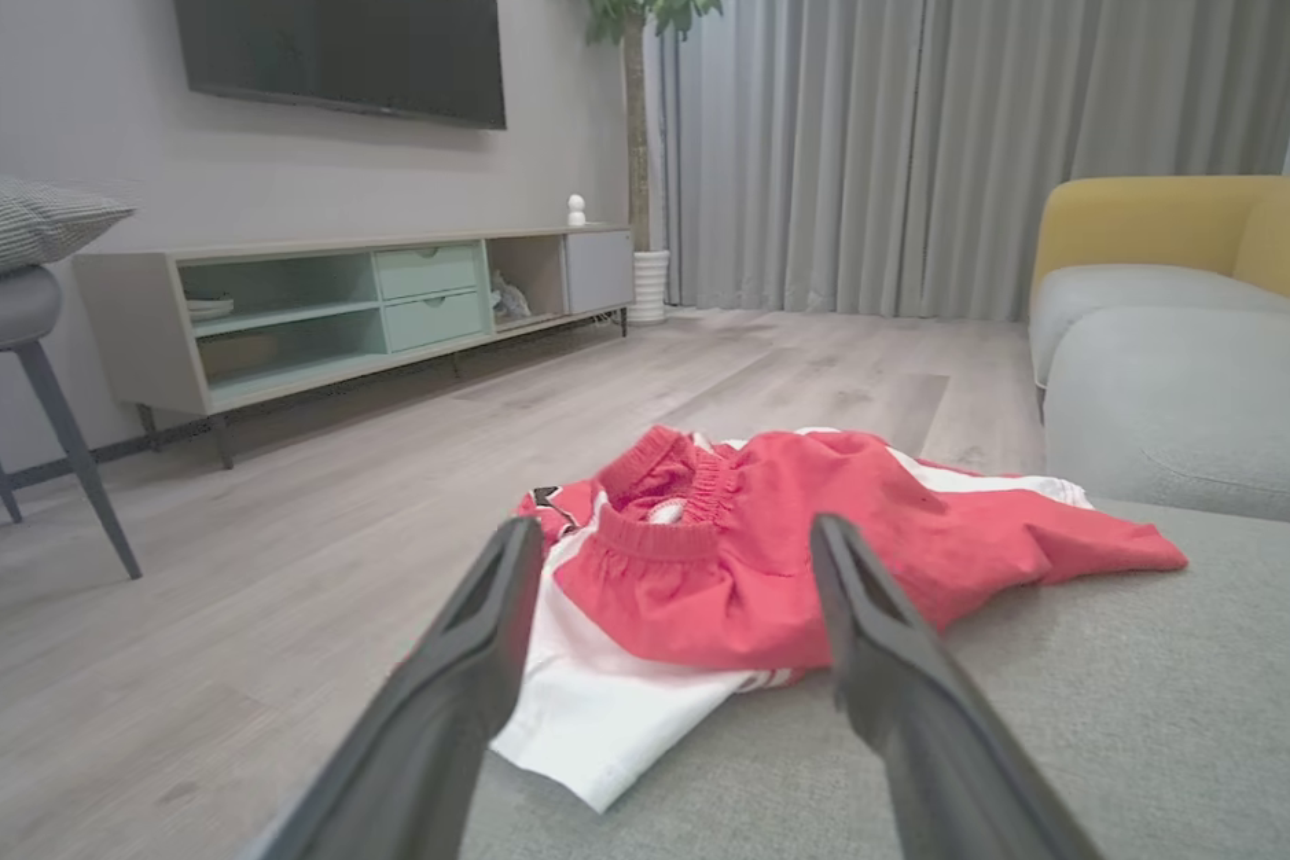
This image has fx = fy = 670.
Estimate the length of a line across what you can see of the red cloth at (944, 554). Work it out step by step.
True span ≈ 31.3 cm
Endpoints: (584, 544), (1184, 562)
Apparent span = √((1184 - 584)² + (562 - 544)²) = 600 px
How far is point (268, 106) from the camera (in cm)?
184.8
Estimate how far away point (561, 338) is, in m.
3.129
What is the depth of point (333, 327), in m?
2.011
